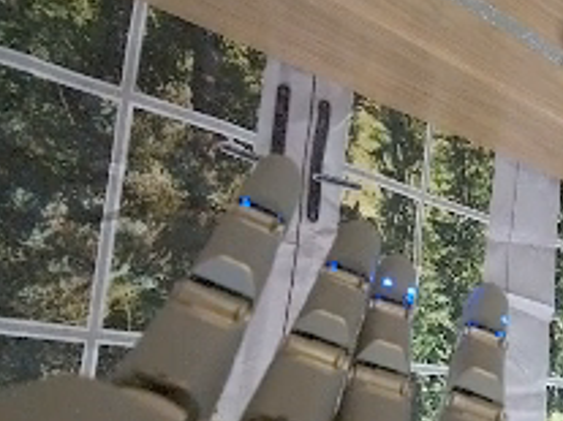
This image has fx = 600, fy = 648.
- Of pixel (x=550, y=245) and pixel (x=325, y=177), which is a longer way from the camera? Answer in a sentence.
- Between pixel (x=550, y=245) and pixel (x=325, y=177), the one lying at greater depth is pixel (x=550, y=245).
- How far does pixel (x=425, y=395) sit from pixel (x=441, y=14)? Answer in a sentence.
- In the real scene, pixel (x=441, y=14) and pixel (x=425, y=395) are separated by 16.8 inches, point to point.
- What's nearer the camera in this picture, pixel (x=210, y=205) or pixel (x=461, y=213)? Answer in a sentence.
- The nearer to the camera, of pixel (x=210, y=205) and pixel (x=461, y=213), is pixel (x=210, y=205).
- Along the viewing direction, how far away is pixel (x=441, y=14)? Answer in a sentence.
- In camera coordinates, pixel (x=441, y=14) has a depth of 19.3 inches.
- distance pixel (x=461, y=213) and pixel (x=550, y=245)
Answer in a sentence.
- Between pixel (x=461, y=213) and pixel (x=550, y=245), the distance is 7.2 inches.
